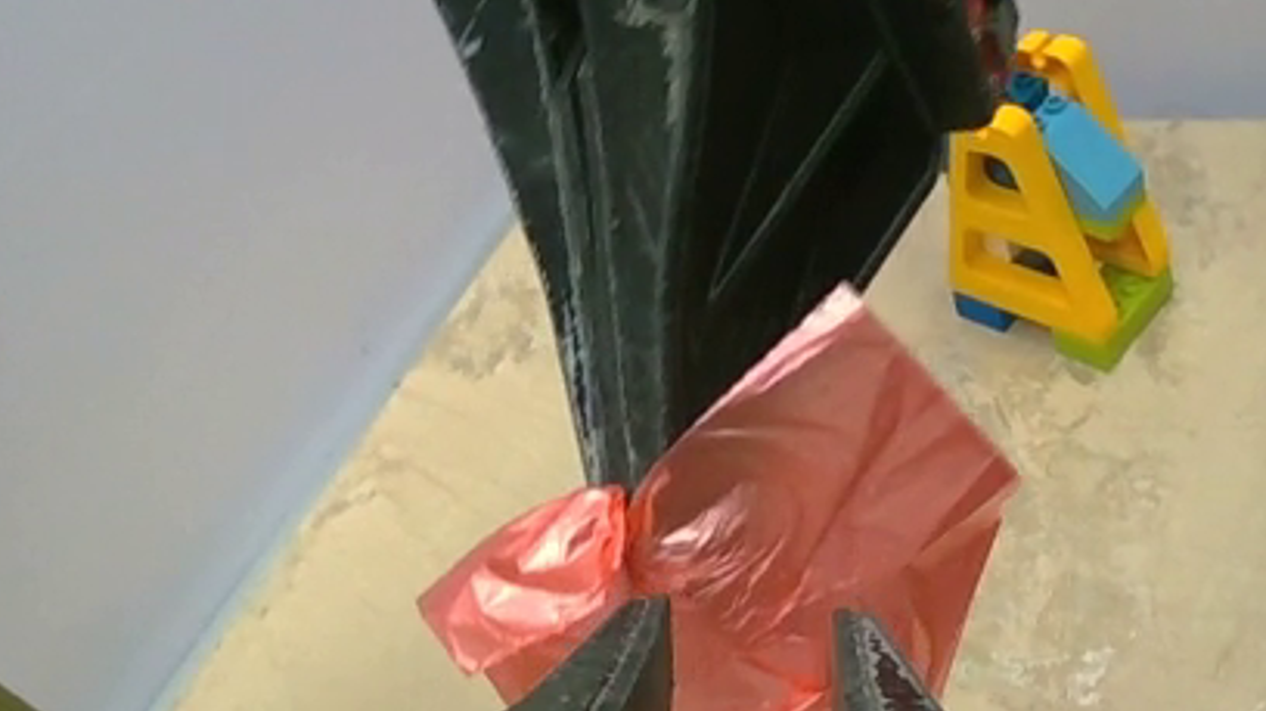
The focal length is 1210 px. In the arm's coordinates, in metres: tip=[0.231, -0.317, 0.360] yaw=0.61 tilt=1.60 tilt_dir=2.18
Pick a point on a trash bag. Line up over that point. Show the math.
Trash bag: pixel (823, 504)
Where the gripper would land: below the image
Error right in the image ≈ 0.010 m
Error up in the image ≈ 0.020 m
Image right, in the arm's axes = (cos(yaw), sin(yaw)) = (cos(0.61), sin(0.61)) = (0.820, 0.573)
Image up, in the arm's axes = (-sin(yaw), cos(yaw)) = (-0.573, 0.820)
Move = error right × image right + error up × image up = 0.010 × (0.820, 0.573) + 0.020 × (-0.573, 0.820) = (-0.003, 0.022) m
Target = tip + move = (0.231, -0.317) + (-0.003, 0.022) = (0.228, -0.295) m
Length of the move = √((-0.003)² + 0.022²) = 0.022 m
Lined up already (within 0.02 m)? 0.022 ≥ 0.02, so no
